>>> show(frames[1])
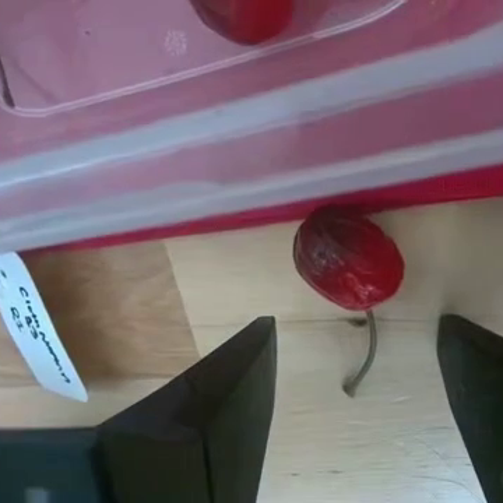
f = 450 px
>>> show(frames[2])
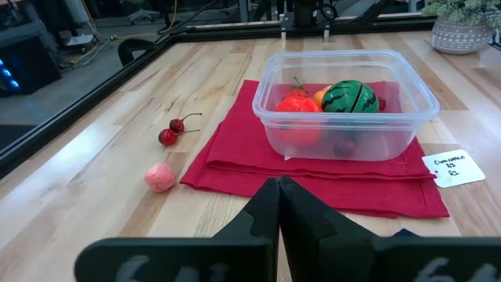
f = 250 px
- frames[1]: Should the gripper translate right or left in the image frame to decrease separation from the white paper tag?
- left
